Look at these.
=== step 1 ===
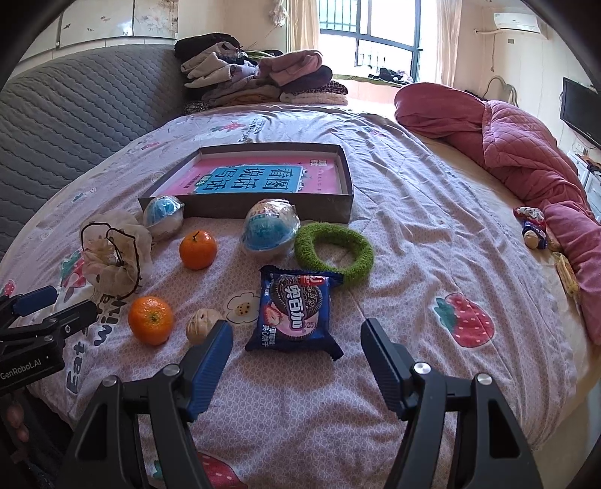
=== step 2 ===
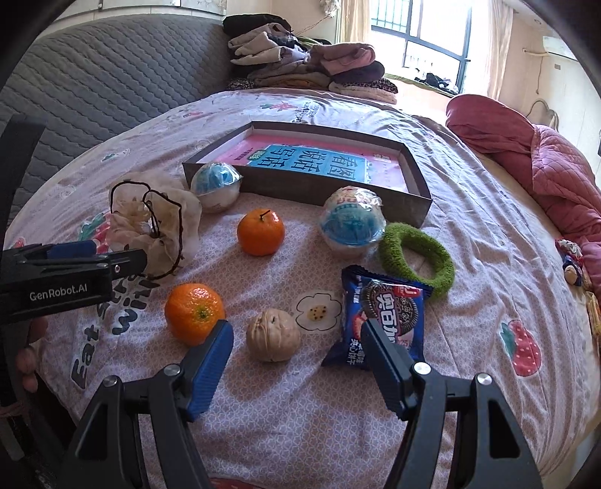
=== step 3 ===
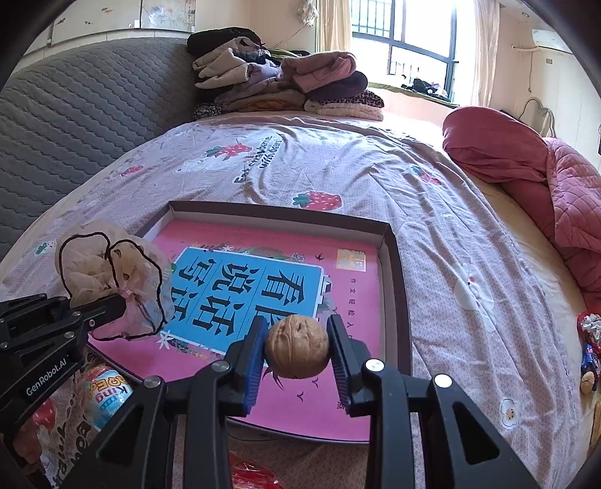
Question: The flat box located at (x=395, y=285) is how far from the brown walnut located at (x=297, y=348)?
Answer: Going straight from the brown walnut located at (x=297, y=348) to the flat box located at (x=395, y=285) covers 13.9 cm.

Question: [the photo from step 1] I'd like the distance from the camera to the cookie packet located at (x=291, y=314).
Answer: From where the picture was taken, the cookie packet located at (x=291, y=314) is about 16.1 cm away.

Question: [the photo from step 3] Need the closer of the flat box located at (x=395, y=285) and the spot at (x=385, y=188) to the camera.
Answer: Between the flat box located at (x=395, y=285) and the spot at (x=385, y=188), the one closer to the camera is the flat box located at (x=395, y=285).

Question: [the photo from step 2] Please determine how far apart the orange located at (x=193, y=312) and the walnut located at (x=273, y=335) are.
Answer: The straight-line distance between the orange located at (x=193, y=312) and the walnut located at (x=273, y=335) is 4.9 cm.

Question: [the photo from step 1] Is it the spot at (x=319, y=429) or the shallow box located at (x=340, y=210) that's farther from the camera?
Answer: Comparing the spot at (x=319, y=429) with the shallow box located at (x=340, y=210), the object at greater depth is the shallow box located at (x=340, y=210).

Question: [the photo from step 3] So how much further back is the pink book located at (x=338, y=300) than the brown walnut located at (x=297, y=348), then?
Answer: The extra depth of the pink book located at (x=338, y=300) over the brown walnut located at (x=297, y=348) is 11.2 cm.

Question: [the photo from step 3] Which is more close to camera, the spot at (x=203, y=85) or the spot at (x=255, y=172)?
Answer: For the spot at (x=203, y=85) versus the spot at (x=255, y=172), closer to the camera is the spot at (x=255, y=172).

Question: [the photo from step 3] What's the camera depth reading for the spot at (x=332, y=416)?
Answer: Measured from the camera, the spot at (x=332, y=416) is 13.4 cm away.

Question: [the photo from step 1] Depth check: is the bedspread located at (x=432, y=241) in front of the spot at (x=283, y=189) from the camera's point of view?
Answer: yes

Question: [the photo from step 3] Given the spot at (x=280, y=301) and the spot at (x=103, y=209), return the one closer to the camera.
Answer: Of the spot at (x=280, y=301) and the spot at (x=103, y=209), the shallower in depth is the spot at (x=280, y=301).

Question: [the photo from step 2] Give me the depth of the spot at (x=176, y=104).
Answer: Seen from the camera, the spot at (x=176, y=104) lies at a depth of 75.1 cm.

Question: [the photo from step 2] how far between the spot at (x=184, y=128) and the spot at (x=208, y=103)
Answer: The spot at (x=184, y=128) and the spot at (x=208, y=103) are 31.5 cm apart.

